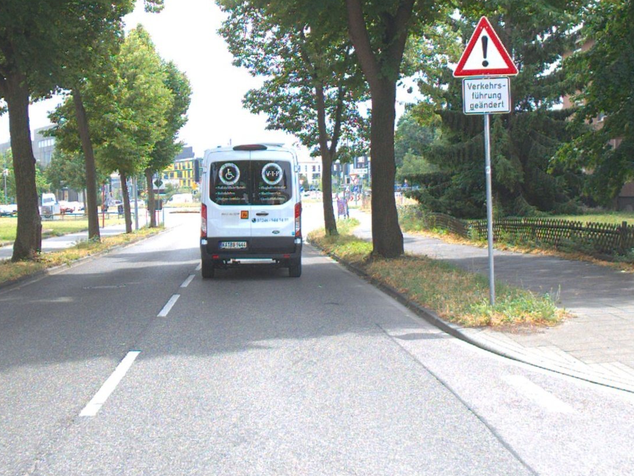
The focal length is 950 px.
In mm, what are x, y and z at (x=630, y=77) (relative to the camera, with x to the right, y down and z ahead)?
(7326, -3580, 22433)

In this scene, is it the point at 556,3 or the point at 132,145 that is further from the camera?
the point at 132,145

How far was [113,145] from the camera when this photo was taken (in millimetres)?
41214

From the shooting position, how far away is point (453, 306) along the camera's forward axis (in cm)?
1183

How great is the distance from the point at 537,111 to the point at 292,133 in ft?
46.8

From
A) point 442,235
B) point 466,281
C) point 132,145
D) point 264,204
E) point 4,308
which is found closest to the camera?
point 4,308

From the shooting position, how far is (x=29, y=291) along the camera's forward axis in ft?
58.0

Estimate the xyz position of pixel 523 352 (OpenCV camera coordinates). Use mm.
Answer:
(2048, 1076, 9602)

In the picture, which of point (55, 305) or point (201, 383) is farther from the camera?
point (55, 305)

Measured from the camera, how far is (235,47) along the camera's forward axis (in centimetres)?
3315

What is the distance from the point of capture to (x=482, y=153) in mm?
44629

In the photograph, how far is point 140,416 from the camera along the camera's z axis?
22.0 feet

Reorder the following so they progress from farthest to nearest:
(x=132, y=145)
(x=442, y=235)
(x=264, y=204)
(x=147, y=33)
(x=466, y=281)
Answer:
(x=147, y=33) → (x=132, y=145) → (x=442, y=235) → (x=264, y=204) → (x=466, y=281)

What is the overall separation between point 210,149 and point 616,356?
10150 mm

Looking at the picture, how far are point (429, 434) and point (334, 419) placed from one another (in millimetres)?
751

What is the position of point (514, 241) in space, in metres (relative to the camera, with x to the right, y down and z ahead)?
(4.92, 0.08, 23.97)

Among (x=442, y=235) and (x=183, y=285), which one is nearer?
(x=183, y=285)

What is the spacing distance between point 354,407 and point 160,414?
56.7 inches

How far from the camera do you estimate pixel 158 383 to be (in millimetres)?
7959

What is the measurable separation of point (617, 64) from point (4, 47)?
14.6 m

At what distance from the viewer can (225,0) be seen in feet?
109

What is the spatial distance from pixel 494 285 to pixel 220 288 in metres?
5.06

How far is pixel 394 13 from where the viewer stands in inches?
824
